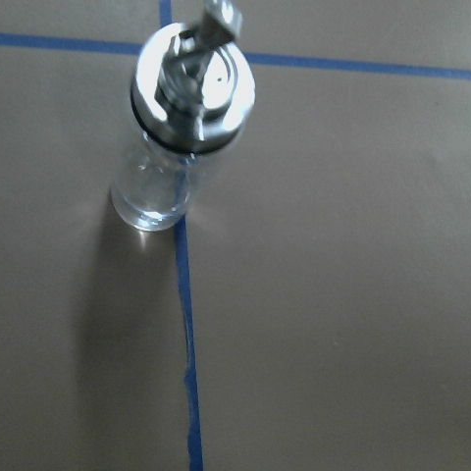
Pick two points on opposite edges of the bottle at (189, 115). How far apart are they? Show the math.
True size ≈ 4.8 cm
Endpoints: (131, 104), (242, 126)
Size in pixels = √((242 − 131)² + (126 − 104)²) = 113 px
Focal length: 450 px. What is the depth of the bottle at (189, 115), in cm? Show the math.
Depth = focal length × true size / size in pixels = 450 × 4.8 / 113 = 19.1 cm
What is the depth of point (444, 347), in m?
0.390
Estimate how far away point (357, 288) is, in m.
0.378
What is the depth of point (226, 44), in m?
0.178
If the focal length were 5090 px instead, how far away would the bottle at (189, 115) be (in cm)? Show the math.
Depth = focal length × true size / size in pixels = 5090 × 4.8 / 113 = 216.2 cm
